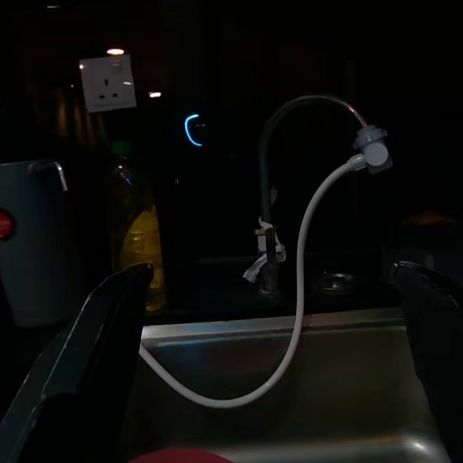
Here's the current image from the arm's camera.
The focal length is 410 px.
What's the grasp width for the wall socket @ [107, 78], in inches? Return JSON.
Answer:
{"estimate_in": 3.1}
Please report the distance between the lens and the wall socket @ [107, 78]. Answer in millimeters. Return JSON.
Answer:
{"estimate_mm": 634}
